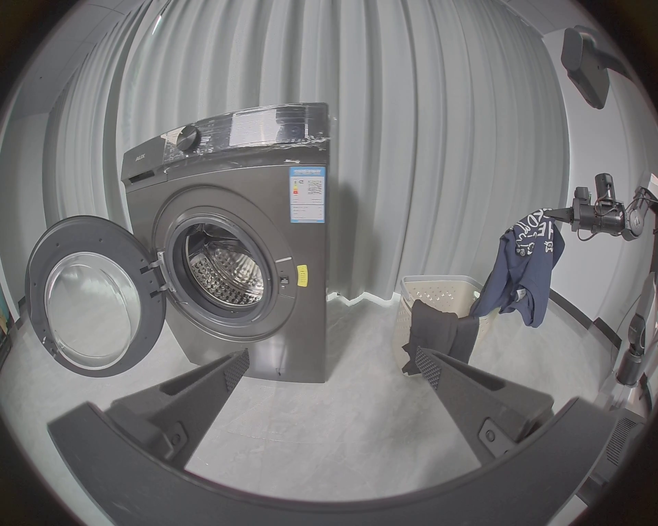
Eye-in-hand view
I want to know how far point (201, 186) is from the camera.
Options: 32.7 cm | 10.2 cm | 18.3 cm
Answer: 32.7 cm
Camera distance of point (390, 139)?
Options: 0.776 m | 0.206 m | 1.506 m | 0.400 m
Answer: 0.776 m
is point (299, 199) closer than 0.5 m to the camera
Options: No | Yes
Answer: Yes
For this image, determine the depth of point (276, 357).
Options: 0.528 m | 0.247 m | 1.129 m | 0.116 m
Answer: 0.528 m
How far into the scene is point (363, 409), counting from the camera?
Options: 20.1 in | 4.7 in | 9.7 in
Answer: 20.1 in
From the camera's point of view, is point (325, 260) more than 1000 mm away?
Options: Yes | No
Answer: No
